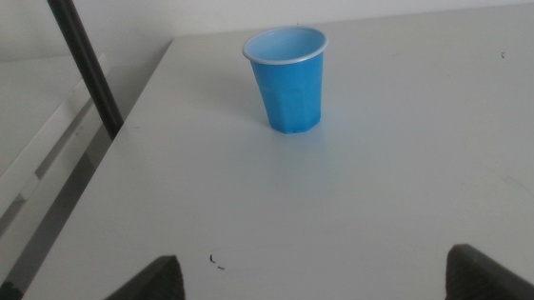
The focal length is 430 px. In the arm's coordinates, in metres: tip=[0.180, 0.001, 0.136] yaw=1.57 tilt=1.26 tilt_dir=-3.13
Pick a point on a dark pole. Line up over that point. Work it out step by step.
Dark pole: pixel (87, 61)
Where the gripper would land: below the image
Gap right in the image: about -0.214 m
Gap up in the image: about 0.321 m
Image right, in the arm's axes = (cos(yaw), sin(yaw)) = (cos(1.57), sin(1.57)) = (0.001, 1.000)
Image up, in the arm's axes = (-sin(yaw), cos(yaw)) = (-1.000, 0.001)
Move = gap right * image right + gap up * image up = -0.214 * (0.001, 1.000) + 0.321 * (-1.000, 0.001) = (-0.321, -0.214) m
Target = tip + move = (0.180, 0.001) + (-0.321, -0.214) = (-0.141, -0.213) m
Length of the move = sqrt((-0.321)^2 + (-0.214)^2) = 0.386 m
Lined up before moving (within 0.02 m)? 0.386 >= 0.02, so no
